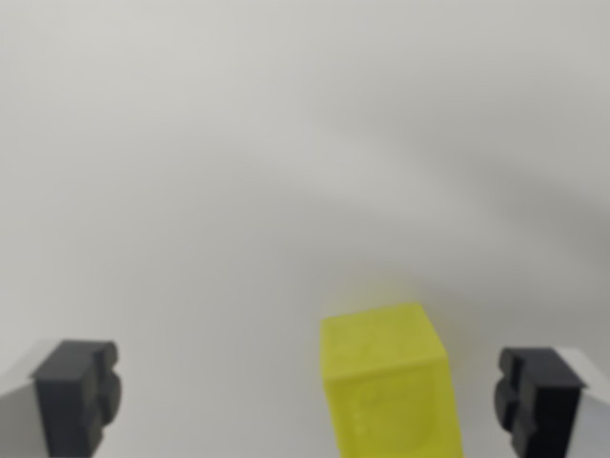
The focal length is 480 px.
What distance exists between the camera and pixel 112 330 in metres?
0.255

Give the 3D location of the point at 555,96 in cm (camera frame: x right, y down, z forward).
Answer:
(10.9, -6.0, 21.8)

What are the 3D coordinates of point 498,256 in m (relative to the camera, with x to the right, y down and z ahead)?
(0.092, 0.013, 0.240)

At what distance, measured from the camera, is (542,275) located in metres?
0.242

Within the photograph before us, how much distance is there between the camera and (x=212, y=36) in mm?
214

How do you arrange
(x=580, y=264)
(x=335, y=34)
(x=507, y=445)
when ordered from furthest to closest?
1. (x=507, y=445)
2. (x=580, y=264)
3. (x=335, y=34)

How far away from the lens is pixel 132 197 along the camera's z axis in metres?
0.235

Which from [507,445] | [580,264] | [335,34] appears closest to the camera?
[335,34]

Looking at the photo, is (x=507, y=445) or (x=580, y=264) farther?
(x=507, y=445)

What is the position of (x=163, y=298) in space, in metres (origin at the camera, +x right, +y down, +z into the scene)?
(-0.077, 0.035, 0.250)

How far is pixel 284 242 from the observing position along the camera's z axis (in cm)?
24.1

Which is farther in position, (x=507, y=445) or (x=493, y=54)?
(x=507, y=445)

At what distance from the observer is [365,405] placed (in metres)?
0.206

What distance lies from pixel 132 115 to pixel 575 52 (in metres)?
0.200

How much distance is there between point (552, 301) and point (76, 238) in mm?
240

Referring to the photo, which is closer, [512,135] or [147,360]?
[512,135]

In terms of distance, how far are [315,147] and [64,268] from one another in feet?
0.462

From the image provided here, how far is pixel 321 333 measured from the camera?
238 mm

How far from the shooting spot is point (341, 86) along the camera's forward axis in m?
0.218

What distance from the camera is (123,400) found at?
266mm

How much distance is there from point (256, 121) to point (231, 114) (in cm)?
1.2

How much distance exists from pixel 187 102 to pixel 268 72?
40mm
